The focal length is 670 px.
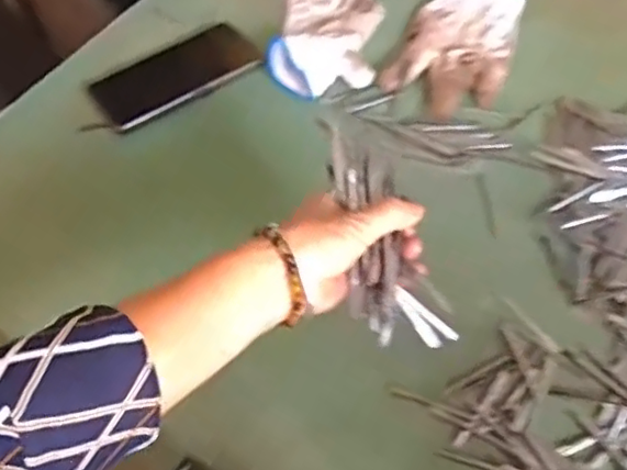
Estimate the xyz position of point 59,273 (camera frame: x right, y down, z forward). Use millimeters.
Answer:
(-249, 38, 672)

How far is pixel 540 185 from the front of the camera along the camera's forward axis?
58.4 cm

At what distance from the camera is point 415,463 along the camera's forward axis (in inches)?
18.03

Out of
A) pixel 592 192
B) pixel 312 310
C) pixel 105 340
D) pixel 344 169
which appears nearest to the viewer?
pixel 105 340

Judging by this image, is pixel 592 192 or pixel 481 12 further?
pixel 481 12

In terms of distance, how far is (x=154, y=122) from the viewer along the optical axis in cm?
65.7

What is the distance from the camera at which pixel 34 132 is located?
0.641 m

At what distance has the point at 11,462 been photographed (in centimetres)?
28.3

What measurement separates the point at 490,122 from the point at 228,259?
352mm

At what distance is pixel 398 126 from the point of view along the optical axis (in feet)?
2.094

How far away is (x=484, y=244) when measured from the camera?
0.558 m

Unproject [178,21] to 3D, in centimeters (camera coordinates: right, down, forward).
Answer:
(-13.9, -22.1, 70.6)

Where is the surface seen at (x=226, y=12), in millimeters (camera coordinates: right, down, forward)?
(-91, -235, 721)

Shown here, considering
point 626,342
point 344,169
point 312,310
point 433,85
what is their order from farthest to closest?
point 433,85
point 626,342
point 344,169
point 312,310

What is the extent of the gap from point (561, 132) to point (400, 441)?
32.5cm

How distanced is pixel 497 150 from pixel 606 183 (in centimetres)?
9.8

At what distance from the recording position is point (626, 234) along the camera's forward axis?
0.551 m

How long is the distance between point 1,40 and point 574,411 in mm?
1495

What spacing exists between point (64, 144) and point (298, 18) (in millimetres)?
271

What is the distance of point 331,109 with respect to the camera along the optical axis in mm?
652

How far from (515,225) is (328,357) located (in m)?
0.204

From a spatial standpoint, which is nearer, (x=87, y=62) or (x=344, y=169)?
(x=344, y=169)

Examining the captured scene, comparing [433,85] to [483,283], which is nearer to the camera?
[483,283]
